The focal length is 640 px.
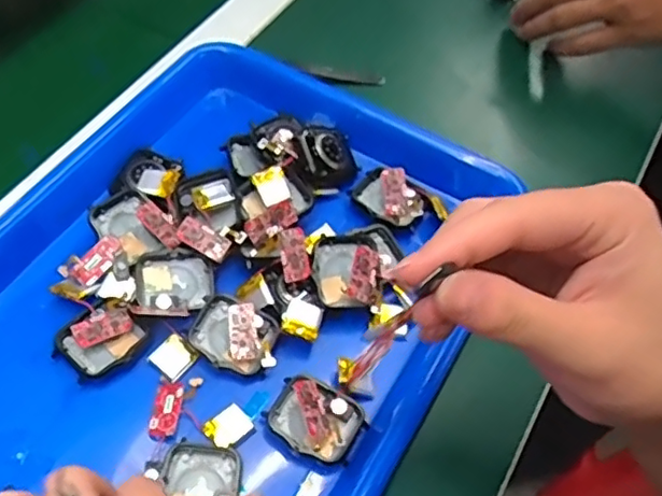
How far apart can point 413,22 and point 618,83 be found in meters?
0.183

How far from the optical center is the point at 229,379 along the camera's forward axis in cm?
33.0

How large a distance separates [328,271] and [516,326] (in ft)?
0.523

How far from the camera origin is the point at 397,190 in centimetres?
40.9

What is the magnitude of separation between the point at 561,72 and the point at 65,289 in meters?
0.402

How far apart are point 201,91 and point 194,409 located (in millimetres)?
232

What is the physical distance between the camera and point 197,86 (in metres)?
0.444

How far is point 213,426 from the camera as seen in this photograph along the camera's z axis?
311 mm

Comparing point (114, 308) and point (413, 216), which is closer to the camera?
point (114, 308)

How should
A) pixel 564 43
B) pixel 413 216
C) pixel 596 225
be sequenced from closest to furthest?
1. pixel 596 225
2. pixel 413 216
3. pixel 564 43

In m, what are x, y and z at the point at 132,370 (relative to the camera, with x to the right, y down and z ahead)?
(-0.104, 0.064, 0.324)

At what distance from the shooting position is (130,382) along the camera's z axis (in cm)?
32.0

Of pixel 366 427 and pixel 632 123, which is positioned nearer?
pixel 366 427

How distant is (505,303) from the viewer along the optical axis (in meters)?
0.221

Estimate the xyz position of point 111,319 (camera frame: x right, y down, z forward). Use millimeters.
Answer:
(-117, 38, 332)

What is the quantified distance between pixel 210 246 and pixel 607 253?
207 millimetres

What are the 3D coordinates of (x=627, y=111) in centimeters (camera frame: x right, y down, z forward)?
(22.5, -10.2, 52.3)

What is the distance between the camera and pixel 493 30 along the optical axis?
21.97 inches

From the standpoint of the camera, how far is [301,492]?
0.302 meters

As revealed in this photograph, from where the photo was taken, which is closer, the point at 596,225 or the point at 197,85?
the point at 596,225

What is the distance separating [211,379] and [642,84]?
0.386 meters

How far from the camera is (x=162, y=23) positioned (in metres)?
1.475

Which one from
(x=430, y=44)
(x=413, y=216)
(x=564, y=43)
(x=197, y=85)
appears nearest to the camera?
(x=413, y=216)
